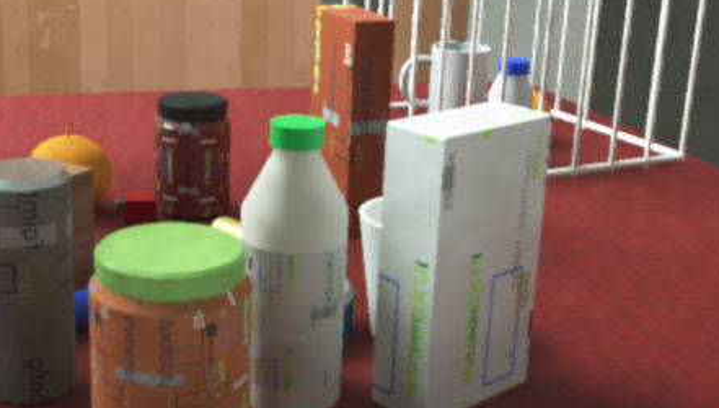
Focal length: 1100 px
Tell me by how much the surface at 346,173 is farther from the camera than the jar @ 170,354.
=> Something like 0.376 m.
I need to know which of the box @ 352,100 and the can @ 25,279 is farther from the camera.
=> I'd go with the box.
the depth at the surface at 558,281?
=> Estimated at 0.847 m.
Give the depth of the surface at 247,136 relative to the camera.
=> About 1.214 m.
